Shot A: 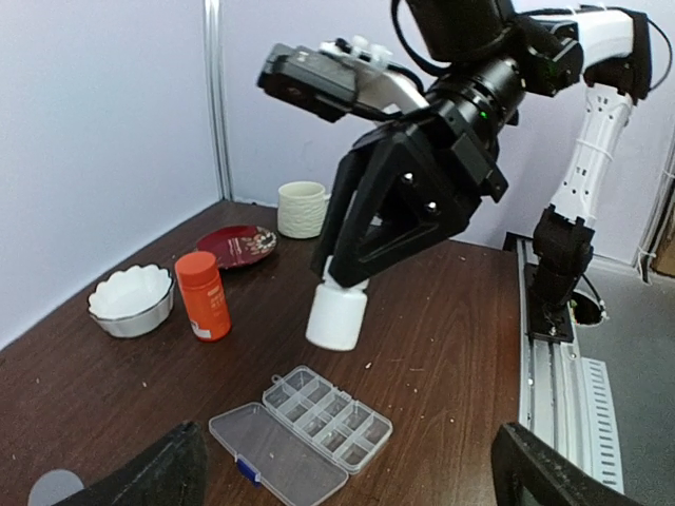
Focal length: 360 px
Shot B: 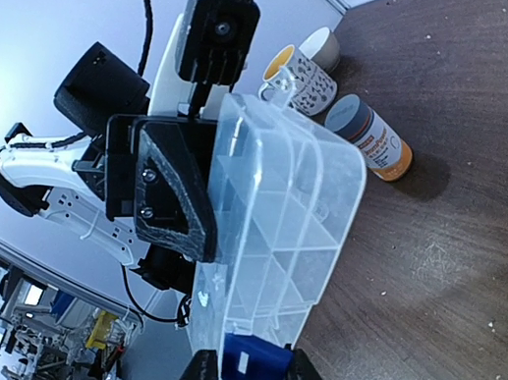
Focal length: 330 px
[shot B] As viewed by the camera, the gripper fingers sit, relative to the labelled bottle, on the left.
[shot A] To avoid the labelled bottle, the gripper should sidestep right.
